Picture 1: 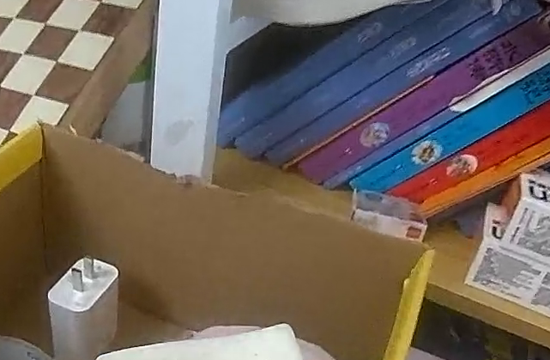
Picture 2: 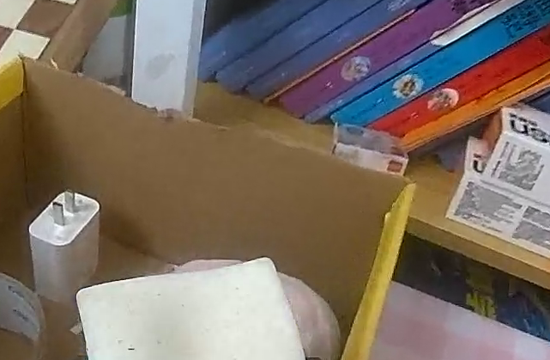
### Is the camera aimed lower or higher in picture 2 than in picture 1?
Lower

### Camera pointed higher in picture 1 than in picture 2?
Yes

